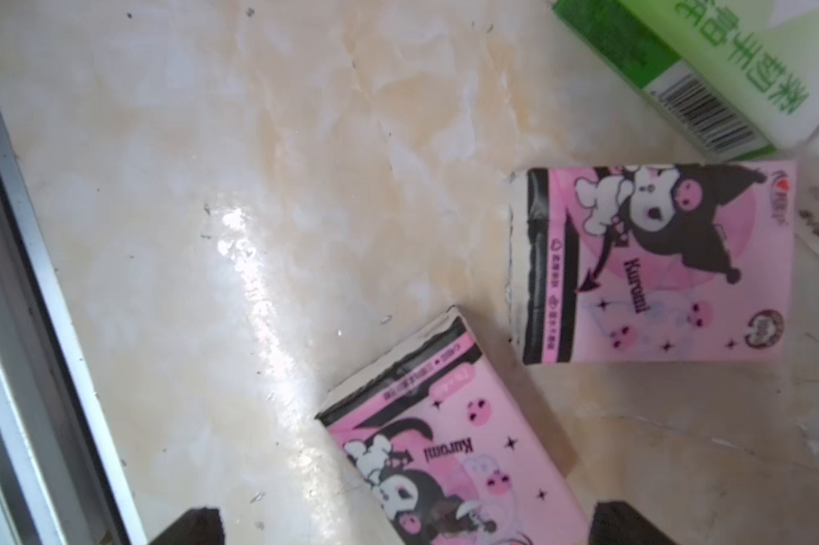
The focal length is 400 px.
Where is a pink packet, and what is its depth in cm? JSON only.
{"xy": [424, 420], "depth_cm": 12.0}
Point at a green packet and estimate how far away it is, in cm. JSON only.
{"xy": [744, 40], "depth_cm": 10.5}
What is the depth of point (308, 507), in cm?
15.2
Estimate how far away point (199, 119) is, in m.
0.139
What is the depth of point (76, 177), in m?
0.143
